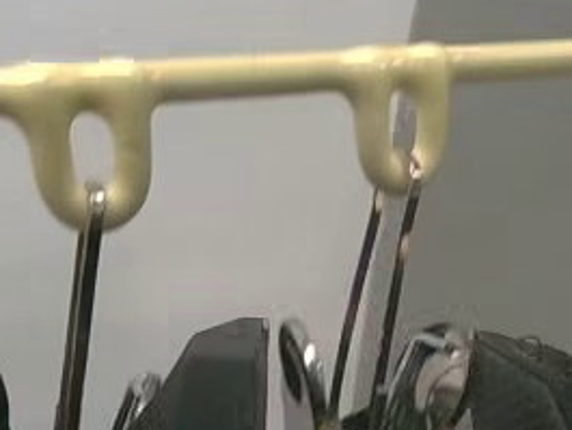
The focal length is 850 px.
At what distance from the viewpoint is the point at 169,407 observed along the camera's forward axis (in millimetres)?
81

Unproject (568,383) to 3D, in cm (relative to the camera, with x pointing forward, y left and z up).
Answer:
(8.3, -2.8, -1.7)

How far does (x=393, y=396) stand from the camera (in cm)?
10.2

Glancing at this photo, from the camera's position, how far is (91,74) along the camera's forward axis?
102 mm

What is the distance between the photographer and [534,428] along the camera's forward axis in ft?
0.261

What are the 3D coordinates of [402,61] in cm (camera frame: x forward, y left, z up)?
(11.4, -1.5, 2.0)

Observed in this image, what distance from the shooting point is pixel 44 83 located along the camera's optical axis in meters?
0.094

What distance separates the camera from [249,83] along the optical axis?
0.345 ft

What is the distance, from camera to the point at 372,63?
0.367 ft

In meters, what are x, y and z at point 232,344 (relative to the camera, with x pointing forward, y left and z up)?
(0.097, 0.006, -0.015)

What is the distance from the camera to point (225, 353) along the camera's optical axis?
0.307ft

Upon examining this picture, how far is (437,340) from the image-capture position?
0.101m
